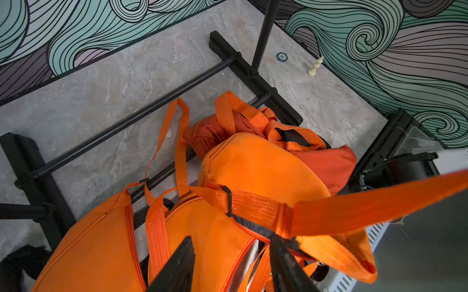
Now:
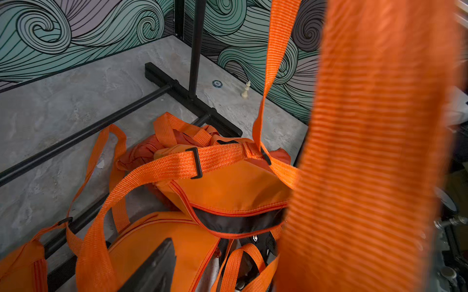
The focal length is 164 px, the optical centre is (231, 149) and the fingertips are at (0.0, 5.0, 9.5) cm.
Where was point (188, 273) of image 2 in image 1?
[234, 250]
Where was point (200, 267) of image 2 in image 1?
[243, 248]
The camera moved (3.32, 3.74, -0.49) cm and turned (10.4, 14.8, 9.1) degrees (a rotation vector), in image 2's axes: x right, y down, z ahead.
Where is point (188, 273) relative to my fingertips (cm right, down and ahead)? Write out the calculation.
Same point in image 1: (234, 250)
Lens distortion: small
Corrected for the turn = (234, 250) rotated by (-10.4, -14.8, -9.1) degrees = (210, 301)
Parallax in y = 301 - 273 = 28 px
Pixels from centre = 301 - 149 = 152 px
Depth = (focal length * move down - pixels from centre * move ahead) / parallax = (164 * 3.74 - 152 * (-0.49)) / 28 = (613.36 - (-74.48)) / 28 = 687.84 / 28 = 24.6 cm
Right of the camera: about -6.4 cm
Down from the camera: about 17.5 cm
From the fingertips = (right, down, depth) - fingertips = (-6.4, 17.5, 24.6) - (0.0, 5.0, 9.5) = (-6.4, 12.5, 15.1) cm
Between the fingers? no
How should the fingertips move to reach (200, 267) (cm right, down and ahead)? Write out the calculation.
Same point in image 1: (243, 248)
Lens distortion: small
Corrected for the turn = (243, 248) rotated by (-10.4, -14.8, -9.1) degrees = (220, 294)
Parallax in y = 294 - 267 = 27 px
Pixels from centre = 294 - 149 = 145 px
Depth = (focal length * move down - pixels from centre * move ahead) / parallax = (164 * 3.74 - 145 * (-0.49)) / 27 = (613.36 - (-71.05)) / 27 = 684.41 / 27 = 25.3 cm
Right of the camera: about -4.7 cm
Down from the camera: about 17.1 cm
From the fingertips = (right, down, depth) - fingertips = (-4.7, 17.1, 25.3) - (0.0, 5.0, 9.5) = (-4.7, 12.1, 15.8) cm
Between the fingers? no
